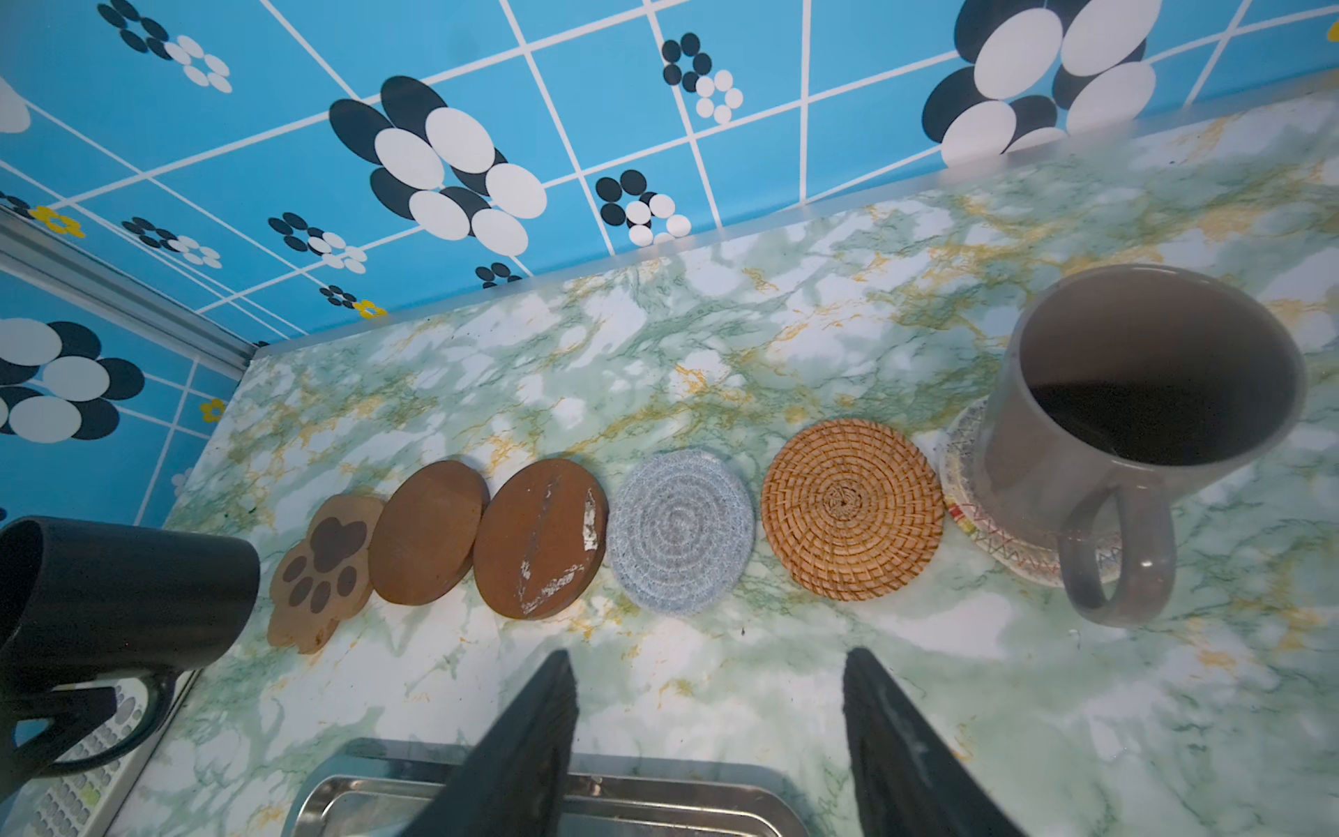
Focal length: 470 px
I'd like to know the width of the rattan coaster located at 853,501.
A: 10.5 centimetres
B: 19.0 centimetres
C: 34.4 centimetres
A: 10.5 centimetres
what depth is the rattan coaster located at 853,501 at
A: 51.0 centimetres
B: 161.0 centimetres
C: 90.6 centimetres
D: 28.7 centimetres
D: 28.7 centimetres
